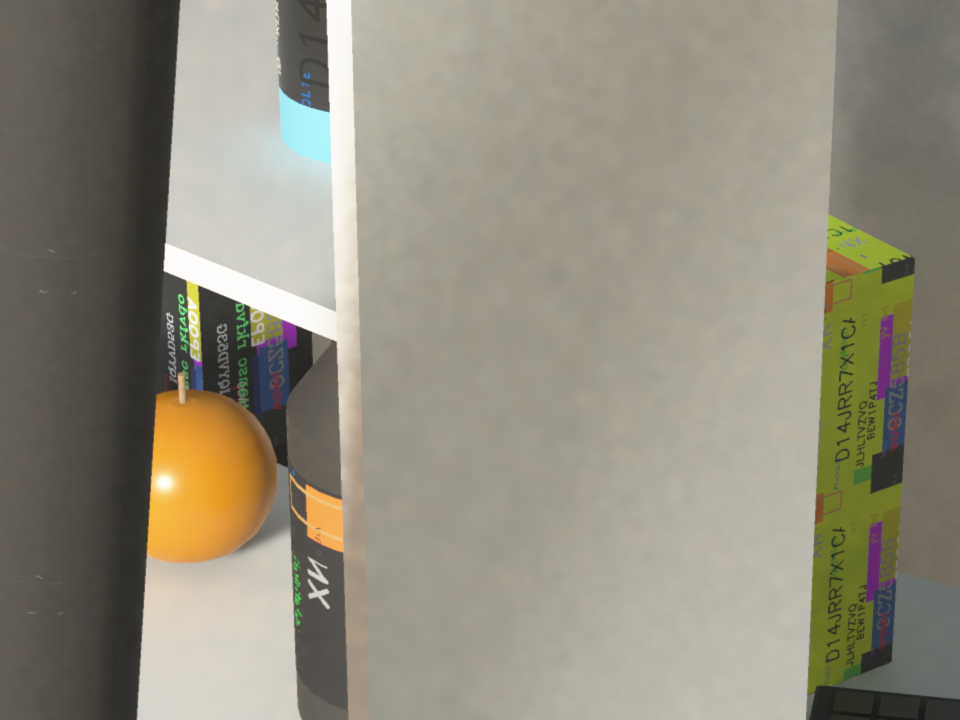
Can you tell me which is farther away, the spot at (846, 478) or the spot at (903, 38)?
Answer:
The spot at (903, 38)
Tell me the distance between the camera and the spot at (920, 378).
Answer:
1.72 m
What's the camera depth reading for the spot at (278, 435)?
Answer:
1.34 m
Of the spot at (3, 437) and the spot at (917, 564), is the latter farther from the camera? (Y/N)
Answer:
Y
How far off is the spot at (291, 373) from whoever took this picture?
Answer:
1.33 m
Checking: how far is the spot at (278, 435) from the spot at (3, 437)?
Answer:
0.72 m
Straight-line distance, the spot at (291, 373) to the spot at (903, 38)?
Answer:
0.47 m
